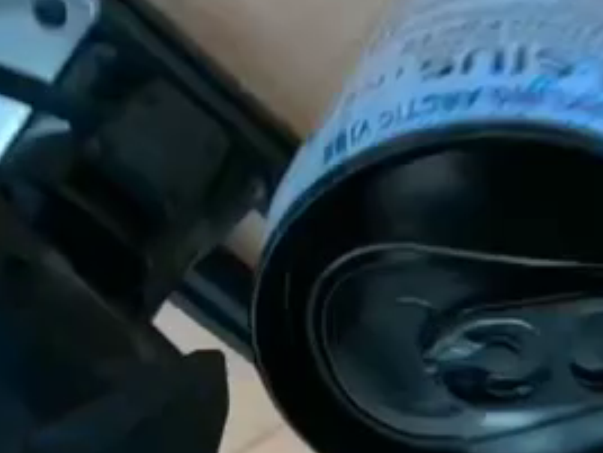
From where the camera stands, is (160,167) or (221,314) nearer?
(160,167)

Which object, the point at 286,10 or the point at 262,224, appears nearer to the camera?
the point at 286,10

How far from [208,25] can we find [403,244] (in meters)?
0.17

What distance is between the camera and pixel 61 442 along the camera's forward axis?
79 millimetres

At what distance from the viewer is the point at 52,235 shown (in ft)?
0.58

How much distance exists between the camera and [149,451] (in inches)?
3.37

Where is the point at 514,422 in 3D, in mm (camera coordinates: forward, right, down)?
(84, 26, 24)

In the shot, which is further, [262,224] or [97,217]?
[262,224]

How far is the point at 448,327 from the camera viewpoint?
8.0 centimetres

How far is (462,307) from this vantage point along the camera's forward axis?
0.256 ft

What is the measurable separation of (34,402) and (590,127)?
0.10 m

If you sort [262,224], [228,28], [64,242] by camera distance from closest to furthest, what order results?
[64,242] < [228,28] < [262,224]

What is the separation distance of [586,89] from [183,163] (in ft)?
0.48

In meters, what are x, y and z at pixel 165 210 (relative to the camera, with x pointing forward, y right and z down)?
(0.190, -0.033, -0.004)

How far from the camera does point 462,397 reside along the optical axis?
0.276ft

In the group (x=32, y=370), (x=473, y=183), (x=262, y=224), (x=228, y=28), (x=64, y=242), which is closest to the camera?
(x=473, y=183)

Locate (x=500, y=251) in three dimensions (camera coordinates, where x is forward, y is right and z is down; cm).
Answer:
(7.4, 2.1, 0.3)

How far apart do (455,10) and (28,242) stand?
89 millimetres

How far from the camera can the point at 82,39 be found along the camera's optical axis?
21.7cm

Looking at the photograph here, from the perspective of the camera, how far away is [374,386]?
0.09 m

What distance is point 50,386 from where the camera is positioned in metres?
0.13

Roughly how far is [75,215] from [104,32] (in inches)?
2.54

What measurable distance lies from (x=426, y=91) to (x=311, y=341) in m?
0.03
